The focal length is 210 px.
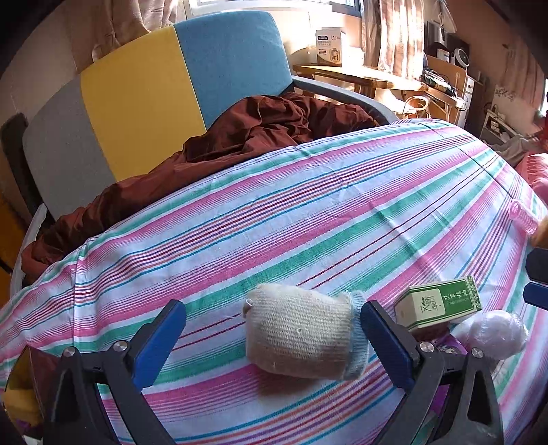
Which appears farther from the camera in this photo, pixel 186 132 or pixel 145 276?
pixel 186 132

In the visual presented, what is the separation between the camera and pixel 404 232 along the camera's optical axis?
6.94 inches

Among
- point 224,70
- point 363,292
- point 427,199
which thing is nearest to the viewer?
point 363,292

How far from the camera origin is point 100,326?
0.471 feet

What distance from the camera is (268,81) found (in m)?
0.613

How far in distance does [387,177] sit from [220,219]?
205mm

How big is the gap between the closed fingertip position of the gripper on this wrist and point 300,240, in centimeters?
6.8

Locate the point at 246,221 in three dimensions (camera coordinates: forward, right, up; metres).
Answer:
(0.202, -0.025, 0.017)

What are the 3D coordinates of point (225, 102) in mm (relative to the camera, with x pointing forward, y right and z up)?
(610, -163, 477)

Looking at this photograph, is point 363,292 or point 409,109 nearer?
point 363,292

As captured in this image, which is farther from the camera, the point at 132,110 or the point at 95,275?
the point at 132,110

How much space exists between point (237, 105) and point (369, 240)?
1.232ft

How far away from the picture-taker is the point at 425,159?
0.249 m

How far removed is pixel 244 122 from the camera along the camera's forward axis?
0.356 meters

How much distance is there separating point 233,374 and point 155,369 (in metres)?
0.066

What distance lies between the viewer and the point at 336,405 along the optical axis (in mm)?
101

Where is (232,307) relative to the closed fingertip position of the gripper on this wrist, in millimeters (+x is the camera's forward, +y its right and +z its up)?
(22, -30, -17)

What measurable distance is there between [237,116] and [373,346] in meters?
0.419

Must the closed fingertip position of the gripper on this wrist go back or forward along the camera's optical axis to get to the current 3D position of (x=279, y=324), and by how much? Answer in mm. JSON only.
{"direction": "back", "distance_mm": 31}

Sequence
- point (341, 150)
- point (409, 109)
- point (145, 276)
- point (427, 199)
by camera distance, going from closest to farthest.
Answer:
point (145, 276), point (427, 199), point (341, 150), point (409, 109)

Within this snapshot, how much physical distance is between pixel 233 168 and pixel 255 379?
0.796 ft

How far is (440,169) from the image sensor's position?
0.234 metres

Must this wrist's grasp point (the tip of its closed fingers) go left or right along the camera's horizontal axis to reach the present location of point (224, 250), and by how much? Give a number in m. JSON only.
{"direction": "left", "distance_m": 0.042}

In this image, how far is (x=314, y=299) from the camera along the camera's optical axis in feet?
0.360

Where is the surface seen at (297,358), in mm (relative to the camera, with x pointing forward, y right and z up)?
(94, 12, -61)

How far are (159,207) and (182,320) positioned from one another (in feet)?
0.575

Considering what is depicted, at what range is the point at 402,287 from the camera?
0.146 metres
